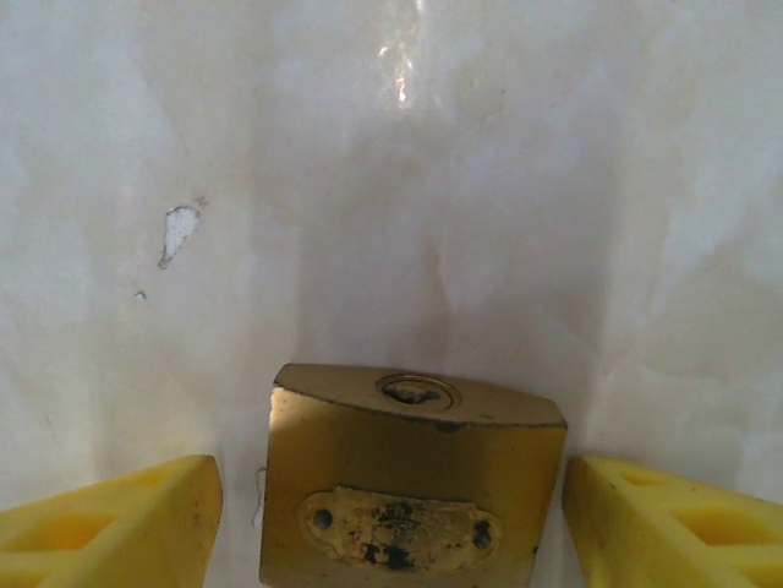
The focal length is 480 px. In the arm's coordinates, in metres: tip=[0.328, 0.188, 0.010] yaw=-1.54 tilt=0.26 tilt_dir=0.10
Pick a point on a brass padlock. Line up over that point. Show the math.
Brass padlock: pixel (410, 491)
Where the gripper would land: (395, 481)
Offset right in the picture ≈ 0.002 m
Offset up in the picture ≈ 0.009 m (measured in the arm's xy plane; from this camera angle, the point appears below the landing spot)
Picture right, in the arm's axes = (cos(yaw), sin(yaw)) = (cos(-1.54), sin(-1.54)) = (0.031, -1.000)
Picture up, in the arm's axes = (-sin(yaw), cos(yaw)) = (1.000, 0.031)
Move = offset right * picture right + offset up * picture up = 0.002 * (0.031, -1.000) + 0.009 * (1.000, 0.031) = (0.009, -0.002) m
New position = tip + move = (0.328, 0.188) + (0.009, -0.002) = (0.337, 0.186) m
Length of the move = sqrt(0.009^2 + (-0.002)^2) = 0.009 m
Lined up before moving (within 0.02 m)? 0.009 < 0.02, so yes
